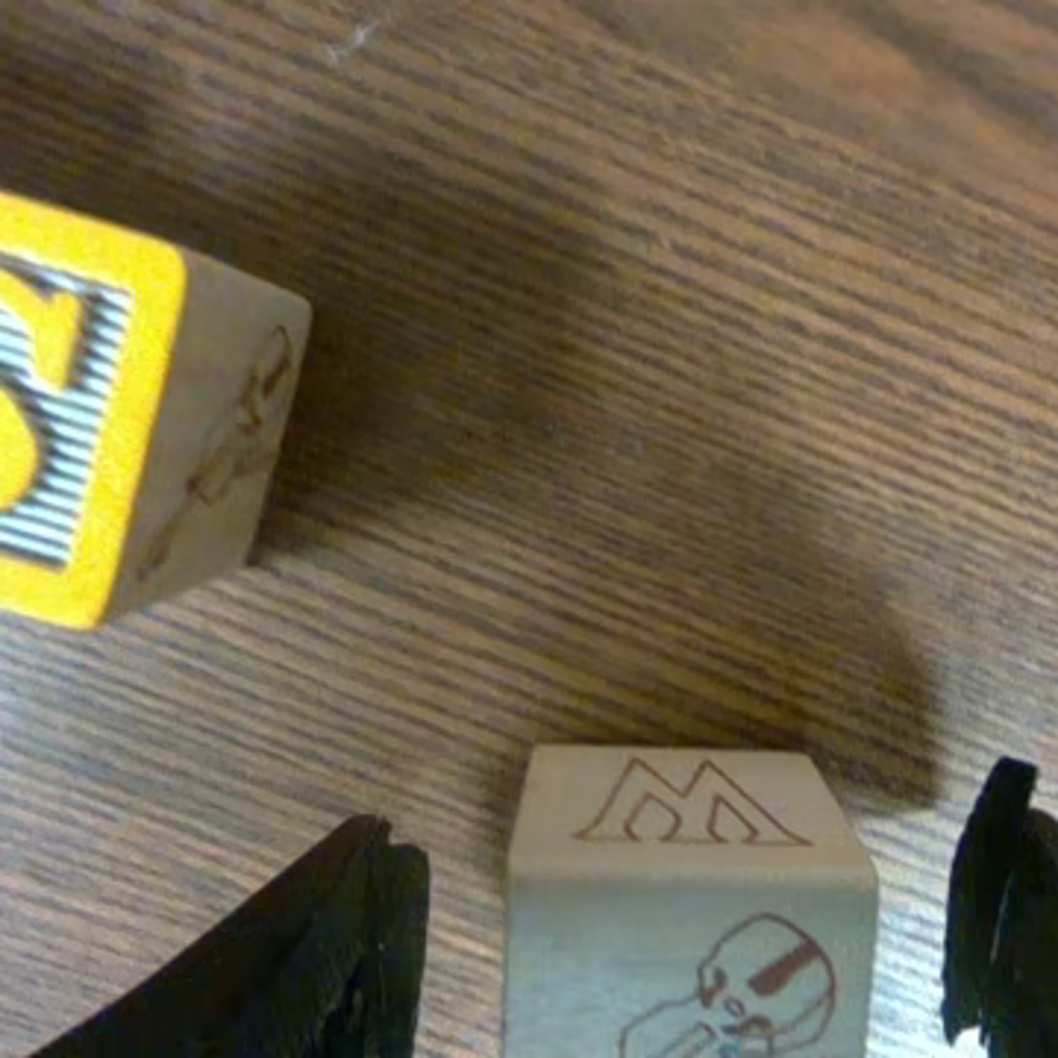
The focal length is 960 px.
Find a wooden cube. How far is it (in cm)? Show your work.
Location: (689, 941)
Edges: (509, 902), (877, 902)
Apparent span = 877 - 509 = 368 px
Actual span ≈ 3.0 cm
Depth = focal length · actual span / apparent span = 960 · 3.0 / 368 = 7.8 cm
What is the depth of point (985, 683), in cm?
10.8
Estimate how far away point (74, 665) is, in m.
0.104
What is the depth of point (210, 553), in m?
0.091
